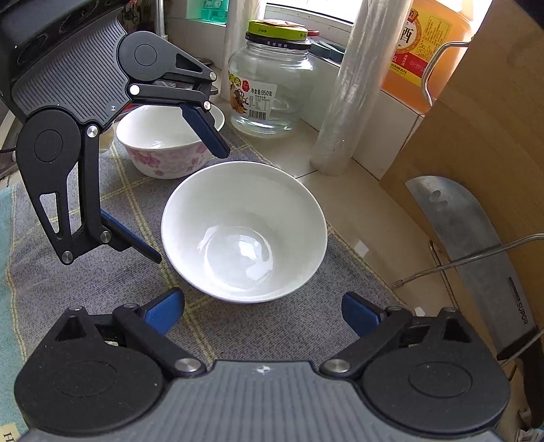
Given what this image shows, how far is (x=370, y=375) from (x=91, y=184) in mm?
144

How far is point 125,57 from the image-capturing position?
4.27 inches

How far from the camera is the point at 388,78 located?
229 millimetres

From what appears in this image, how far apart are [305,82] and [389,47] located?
0.122 meters

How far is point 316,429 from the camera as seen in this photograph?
0.034m

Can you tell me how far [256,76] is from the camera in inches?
9.89

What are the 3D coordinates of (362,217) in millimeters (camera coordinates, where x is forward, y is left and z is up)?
(257, -101, 15)

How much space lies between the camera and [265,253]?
0.200m

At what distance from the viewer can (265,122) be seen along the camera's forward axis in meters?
0.302

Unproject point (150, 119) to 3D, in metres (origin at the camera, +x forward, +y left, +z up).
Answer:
(0.243, 0.131, 0.126)

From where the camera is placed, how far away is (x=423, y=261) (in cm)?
23.4

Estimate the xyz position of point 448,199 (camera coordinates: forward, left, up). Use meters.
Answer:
(0.162, -0.142, 0.026)

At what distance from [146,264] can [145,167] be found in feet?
0.295

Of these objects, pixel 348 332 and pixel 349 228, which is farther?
pixel 349 228

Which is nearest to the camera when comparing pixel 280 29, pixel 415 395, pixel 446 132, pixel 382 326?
pixel 415 395

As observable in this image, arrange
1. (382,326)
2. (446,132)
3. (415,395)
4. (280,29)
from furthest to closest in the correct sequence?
(280,29)
(446,132)
(382,326)
(415,395)

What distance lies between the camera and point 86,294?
0.512ft

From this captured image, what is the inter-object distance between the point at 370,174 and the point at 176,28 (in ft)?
2.396

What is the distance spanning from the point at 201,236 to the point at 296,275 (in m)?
0.078

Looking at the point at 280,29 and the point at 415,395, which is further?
the point at 280,29

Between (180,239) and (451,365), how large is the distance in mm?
157

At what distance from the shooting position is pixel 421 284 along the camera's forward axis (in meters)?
0.215

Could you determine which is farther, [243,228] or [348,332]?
[243,228]
